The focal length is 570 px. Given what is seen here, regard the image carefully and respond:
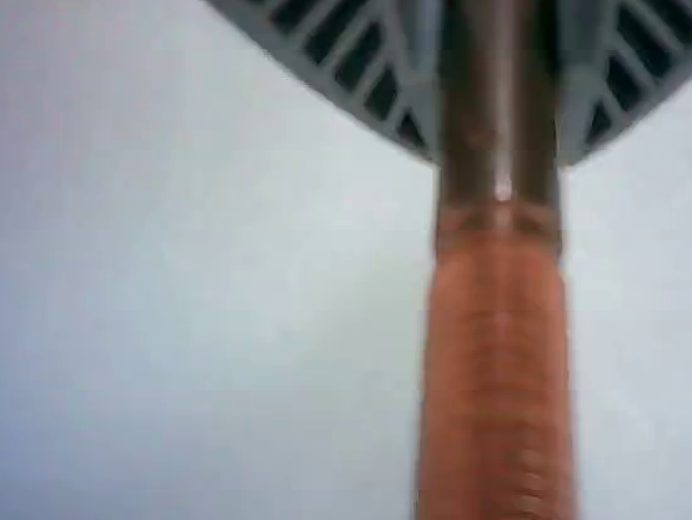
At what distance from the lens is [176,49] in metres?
0.132

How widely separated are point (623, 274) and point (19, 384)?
18.4 cm

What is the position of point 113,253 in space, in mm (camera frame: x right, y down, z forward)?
(-65, -2, 158)

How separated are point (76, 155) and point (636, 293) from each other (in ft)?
0.494

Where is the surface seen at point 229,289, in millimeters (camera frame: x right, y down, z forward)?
(-33, 8, 160)

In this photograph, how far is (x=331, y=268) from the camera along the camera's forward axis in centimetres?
15.5

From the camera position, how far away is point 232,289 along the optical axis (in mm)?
160

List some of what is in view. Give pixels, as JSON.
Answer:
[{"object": "copper bolt", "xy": [496, 384]}]

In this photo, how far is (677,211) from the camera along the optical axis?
142 mm

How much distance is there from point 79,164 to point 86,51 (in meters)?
0.029

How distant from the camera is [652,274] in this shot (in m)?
0.150

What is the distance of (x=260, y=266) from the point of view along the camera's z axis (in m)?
0.156

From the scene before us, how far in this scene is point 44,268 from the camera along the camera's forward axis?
0.529 ft

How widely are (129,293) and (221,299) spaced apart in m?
0.027

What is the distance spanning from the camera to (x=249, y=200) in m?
0.148
